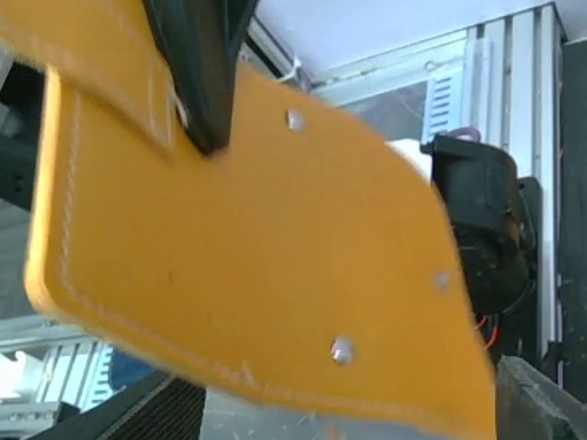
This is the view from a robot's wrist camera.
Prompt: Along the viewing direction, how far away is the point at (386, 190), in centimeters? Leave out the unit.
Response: 20.1

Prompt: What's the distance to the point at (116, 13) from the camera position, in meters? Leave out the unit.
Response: 0.131

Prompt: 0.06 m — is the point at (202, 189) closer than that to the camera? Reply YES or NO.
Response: NO.

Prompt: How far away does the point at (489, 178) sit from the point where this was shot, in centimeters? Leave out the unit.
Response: 44.0

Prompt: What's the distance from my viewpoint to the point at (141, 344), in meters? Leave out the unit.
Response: 0.116

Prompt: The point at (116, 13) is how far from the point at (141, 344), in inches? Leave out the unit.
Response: 2.3

